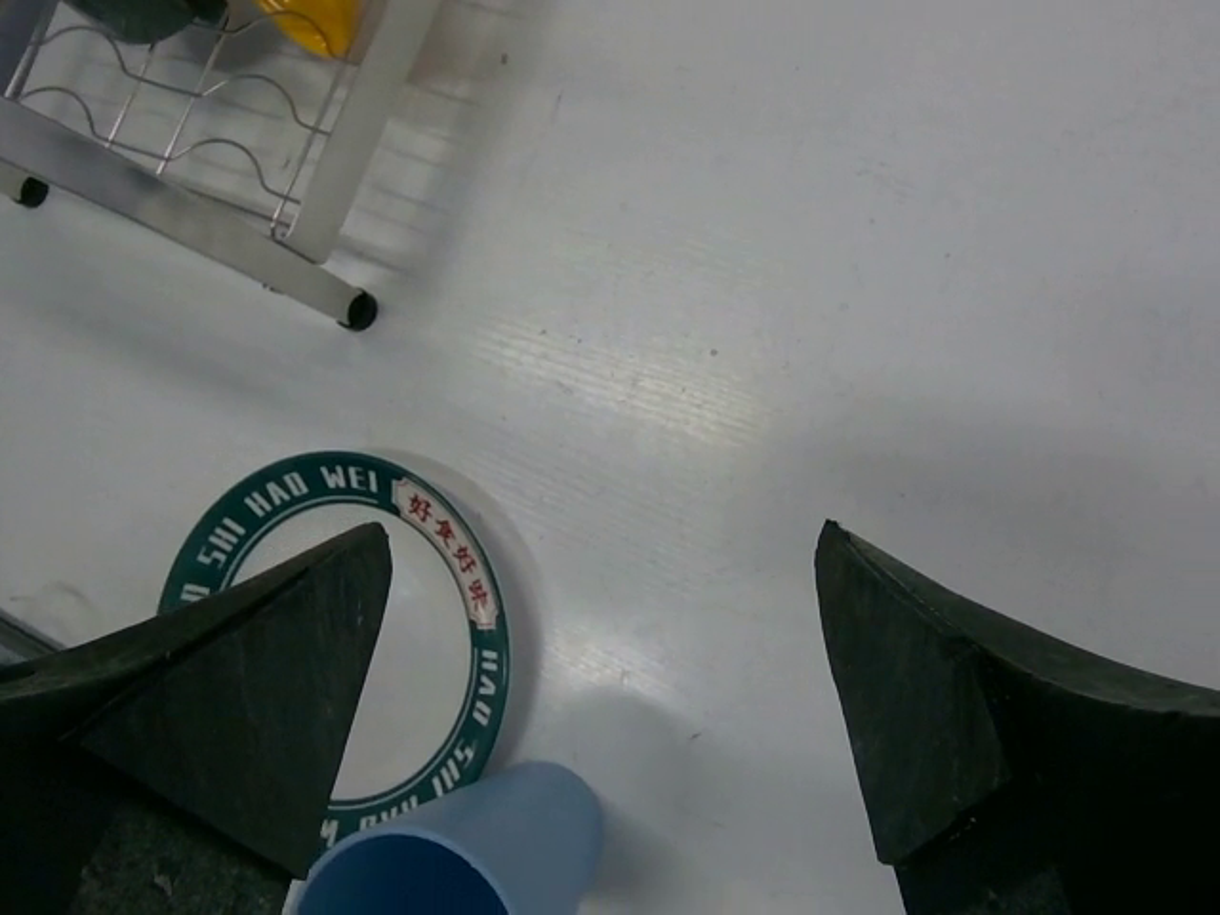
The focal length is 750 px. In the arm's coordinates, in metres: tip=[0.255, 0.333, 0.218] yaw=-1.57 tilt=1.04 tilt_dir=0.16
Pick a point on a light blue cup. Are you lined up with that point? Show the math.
Light blue cup: at (509, 843)
Spot straight below the gripper: (739, 558)
Gap right in the image ≈ -0.064 m
Gap up in the image ≈ -0.097 m
Image right, in the arm's axes = (cos(yaw), sin(yaw)) = (cos(-1.57), sin(-1.57)) = (0.001, -1.000)
Image up, in the arm's axes = (-sin(yaw), cos(yaw)) = (1.000, 0.001)
Move = gap right · image right + gap up · image up = -0.064 · (0.001, -1.000) + (-0.097) · (1.000, 0.001) = (-0.097, 0.064) m
Target = tip + move = (0.255, 0.333) + (-0.097, 0.064) = (0.158, 0.397) m
Distance to move = √((-0.097)² + 0.064²) = 0.116 m
Lined up (within 0.02 m)? 0.116 ≥ 0.02, so no
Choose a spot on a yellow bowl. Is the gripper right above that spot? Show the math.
Yellow bowl: at (325, 27)
Spot straight below the gripper: (739, 558)
Gap right in the image ≈ -0.199 m
Gap up in the image ≈ 0.269 m
Image right, in the arm's axes = (cos(yaw), sin(yaw)) = (cos(-1.57), sin(-1.57)) = (0.001, -1.000)
Image up, in the arm's axes = (-sin(yaw), cos(yaw)) = (1.000, 0.001)
Move = gap right · image right + gap up · image up = -0.199 · (0.001, -1.000) + 0.269 · (1.000, 0.001) = (0.269, 0.199) m
Target = tip + move = (0.255, 0.333) + (0.269, 0.199) = (0.524, 0.532) m
Distance to move = √(0.269² + 0.199²) = 0.335 m
Lined up (within 0.02 m)? 0.335 ≥ 0.02, so no
